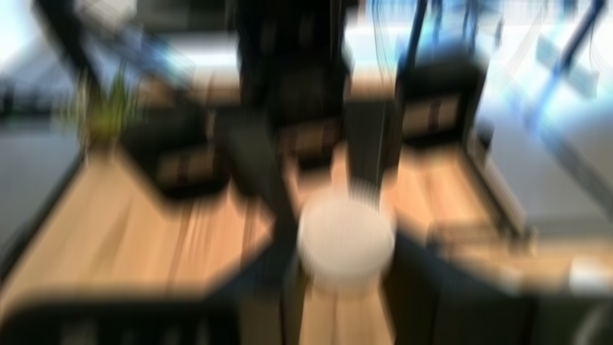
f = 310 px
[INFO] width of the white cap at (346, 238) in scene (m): 0.026
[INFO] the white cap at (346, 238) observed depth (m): 0.083
